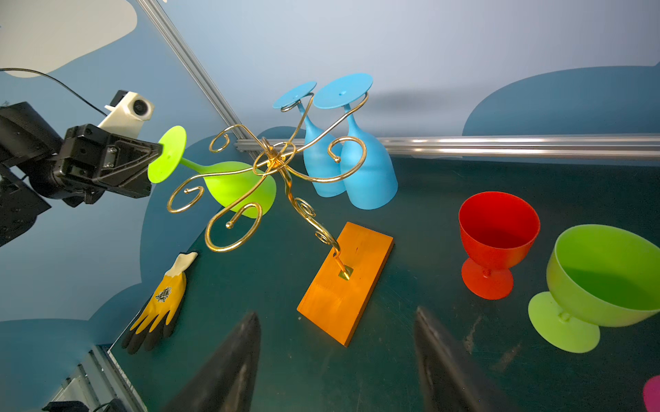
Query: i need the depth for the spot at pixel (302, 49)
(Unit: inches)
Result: 23 in
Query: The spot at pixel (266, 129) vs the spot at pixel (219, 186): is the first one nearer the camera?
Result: nope
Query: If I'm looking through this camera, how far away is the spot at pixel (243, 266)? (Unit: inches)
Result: 25 in
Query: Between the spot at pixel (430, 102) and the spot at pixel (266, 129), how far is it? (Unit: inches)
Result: 23 in
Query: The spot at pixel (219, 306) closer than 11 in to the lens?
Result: nope
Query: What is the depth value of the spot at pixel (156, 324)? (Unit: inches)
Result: 23 in
